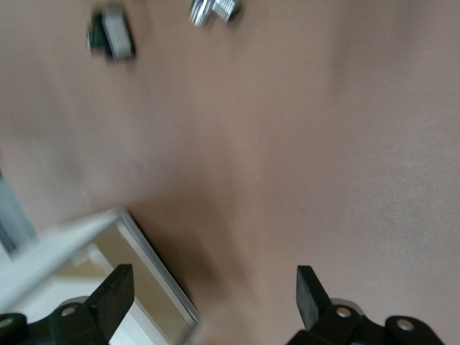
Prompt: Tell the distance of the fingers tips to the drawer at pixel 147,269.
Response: About 379 millimeters.

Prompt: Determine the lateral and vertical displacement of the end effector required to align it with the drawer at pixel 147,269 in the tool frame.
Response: Left 142 millimeters, then down 136 millimeters.

